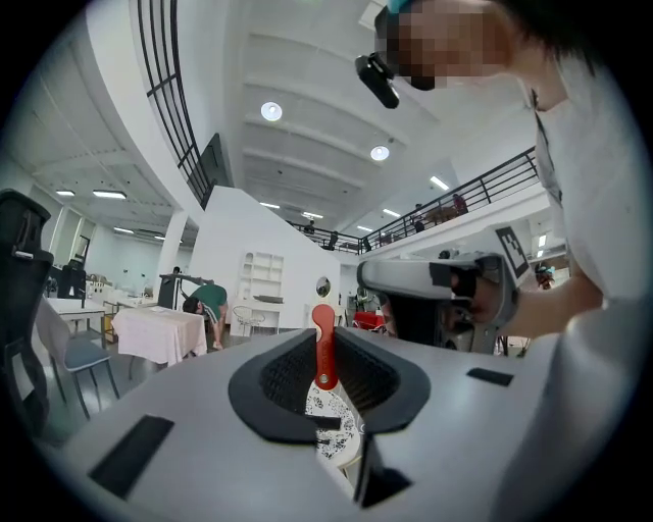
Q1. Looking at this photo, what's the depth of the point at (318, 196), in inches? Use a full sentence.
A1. Measured from the camera, the point at (318, 196) is 229.4 in away.

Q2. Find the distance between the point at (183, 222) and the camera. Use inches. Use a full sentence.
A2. Measured from the camera, the point at (183, 222) is 87.4 in away.

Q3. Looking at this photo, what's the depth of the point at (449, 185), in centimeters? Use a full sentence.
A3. The point at (449, 185) is at a depth of 420.2 cm.

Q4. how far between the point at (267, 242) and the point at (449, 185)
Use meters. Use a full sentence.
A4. The point at (267, 242) and the point at (449, 185) sit about 6.094 m from each other.

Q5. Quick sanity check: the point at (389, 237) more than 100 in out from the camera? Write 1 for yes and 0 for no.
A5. 1

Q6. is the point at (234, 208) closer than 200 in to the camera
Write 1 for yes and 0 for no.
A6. 1

